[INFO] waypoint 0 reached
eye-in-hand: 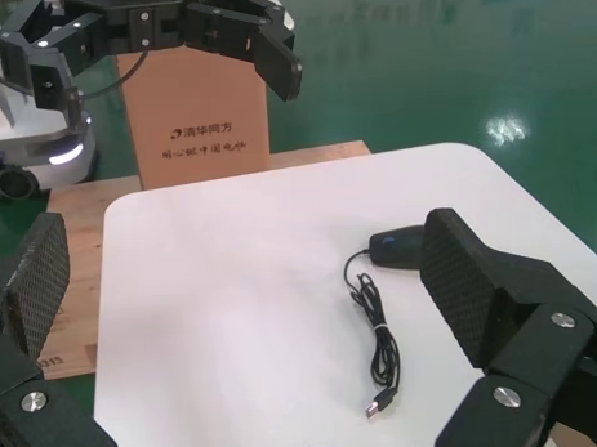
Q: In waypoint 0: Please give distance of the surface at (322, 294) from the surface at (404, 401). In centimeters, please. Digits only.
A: 15.1
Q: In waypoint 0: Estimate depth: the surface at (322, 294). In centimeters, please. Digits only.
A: 64.6
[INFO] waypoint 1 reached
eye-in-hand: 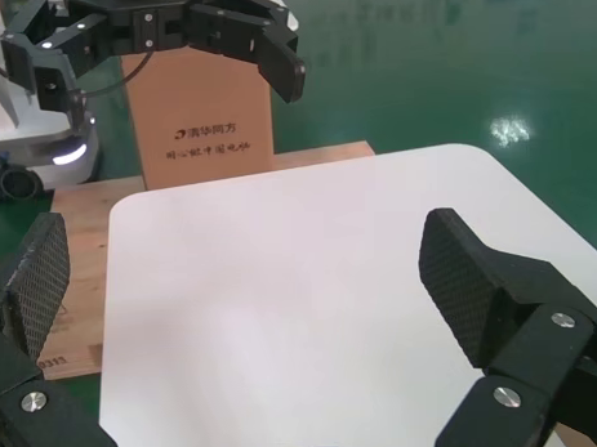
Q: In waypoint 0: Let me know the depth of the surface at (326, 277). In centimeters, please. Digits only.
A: 66.9
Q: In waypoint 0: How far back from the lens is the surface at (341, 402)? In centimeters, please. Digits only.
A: 53.4
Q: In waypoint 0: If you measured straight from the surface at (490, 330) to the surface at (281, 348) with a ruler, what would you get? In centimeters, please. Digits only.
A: 47.3
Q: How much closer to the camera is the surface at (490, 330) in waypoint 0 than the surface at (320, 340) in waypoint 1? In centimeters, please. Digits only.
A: 47.0
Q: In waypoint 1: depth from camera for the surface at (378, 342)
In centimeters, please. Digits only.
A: 59.5
